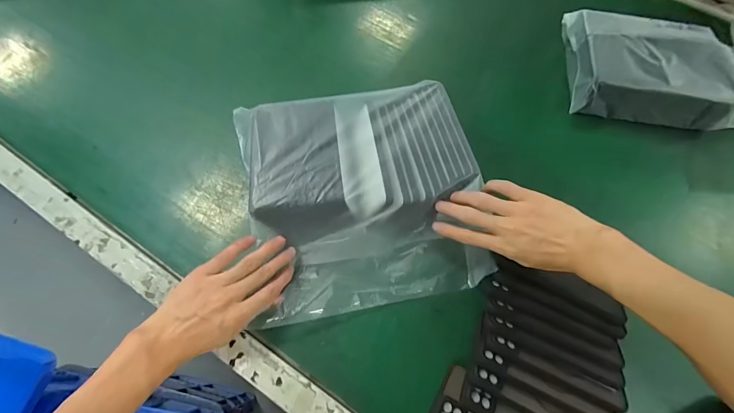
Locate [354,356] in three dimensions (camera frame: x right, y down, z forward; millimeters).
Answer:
(-16, 191, 435)

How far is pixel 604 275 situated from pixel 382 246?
25.0cm

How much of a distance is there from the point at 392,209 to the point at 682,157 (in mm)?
535

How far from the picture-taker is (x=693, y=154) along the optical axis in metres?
0.578

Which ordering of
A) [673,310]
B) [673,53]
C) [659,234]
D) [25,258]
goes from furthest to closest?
1. [25,258]
2. [659,234]
3. [673,53]
4. [673,310]

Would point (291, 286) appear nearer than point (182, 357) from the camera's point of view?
No

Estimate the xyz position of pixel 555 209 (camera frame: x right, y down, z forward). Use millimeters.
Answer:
(205, 3, 371)

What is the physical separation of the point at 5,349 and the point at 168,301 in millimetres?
146

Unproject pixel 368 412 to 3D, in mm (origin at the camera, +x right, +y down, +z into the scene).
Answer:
(2, 253, 421)

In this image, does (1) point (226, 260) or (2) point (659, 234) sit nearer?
(1) point (226, 260)

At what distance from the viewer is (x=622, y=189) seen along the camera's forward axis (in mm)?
644

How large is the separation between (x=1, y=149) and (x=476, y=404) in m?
0.759

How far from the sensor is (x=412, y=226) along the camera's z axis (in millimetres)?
460

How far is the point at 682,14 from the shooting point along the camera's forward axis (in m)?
0.714

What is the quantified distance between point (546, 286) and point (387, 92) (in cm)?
34.0

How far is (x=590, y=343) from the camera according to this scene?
409mm

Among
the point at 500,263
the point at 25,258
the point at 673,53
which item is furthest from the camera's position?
the point at 25,258

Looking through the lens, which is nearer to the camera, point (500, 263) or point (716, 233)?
point (500, 263)

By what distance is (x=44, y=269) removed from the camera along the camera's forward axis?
60.18 inches

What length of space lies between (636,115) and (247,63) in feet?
2.424

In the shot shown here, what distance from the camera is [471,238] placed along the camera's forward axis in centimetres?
42.0

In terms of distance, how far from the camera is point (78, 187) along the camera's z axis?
513 mm

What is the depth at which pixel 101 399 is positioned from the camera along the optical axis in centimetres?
32.0
